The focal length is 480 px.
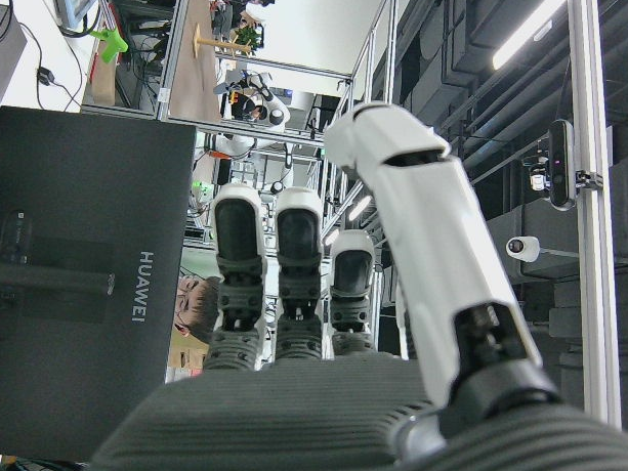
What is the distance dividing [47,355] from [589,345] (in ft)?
2.503

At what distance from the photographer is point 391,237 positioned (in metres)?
0.114

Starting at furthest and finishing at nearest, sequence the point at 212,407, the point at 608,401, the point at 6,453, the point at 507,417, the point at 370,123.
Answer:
the point at 6,453
the point at 608,401
the point at 212,407
the point at 370,123
the point at 507,417

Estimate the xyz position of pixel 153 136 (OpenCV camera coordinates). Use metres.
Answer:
(-0.260, -0.160, 0.768)

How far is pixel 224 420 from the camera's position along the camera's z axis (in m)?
0.150

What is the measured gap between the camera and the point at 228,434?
14.7 cm

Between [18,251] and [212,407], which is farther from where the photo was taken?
[18,251]

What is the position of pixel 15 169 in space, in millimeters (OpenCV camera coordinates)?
(-467, -104, 741)

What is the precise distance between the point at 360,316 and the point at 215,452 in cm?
12.4

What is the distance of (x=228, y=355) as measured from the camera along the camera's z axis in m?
0.192

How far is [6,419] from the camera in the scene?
68.6cm

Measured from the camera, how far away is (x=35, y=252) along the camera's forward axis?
722mm

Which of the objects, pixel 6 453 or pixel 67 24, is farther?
pixel 67 24

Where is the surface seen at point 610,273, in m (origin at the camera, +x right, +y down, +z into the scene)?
(0.399, 0.052, 0.639)

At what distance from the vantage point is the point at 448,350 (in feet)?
0.307

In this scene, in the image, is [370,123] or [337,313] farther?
[337,313]

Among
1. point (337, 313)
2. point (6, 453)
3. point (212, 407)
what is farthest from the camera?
point (6, 453)

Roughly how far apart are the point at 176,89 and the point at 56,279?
6.873 ft

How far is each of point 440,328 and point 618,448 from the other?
0.035 metres

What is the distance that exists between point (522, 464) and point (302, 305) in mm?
144

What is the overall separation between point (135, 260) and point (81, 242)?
3.44 inches

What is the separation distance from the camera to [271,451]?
14.2 centimetres

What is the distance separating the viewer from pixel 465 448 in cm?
7.8
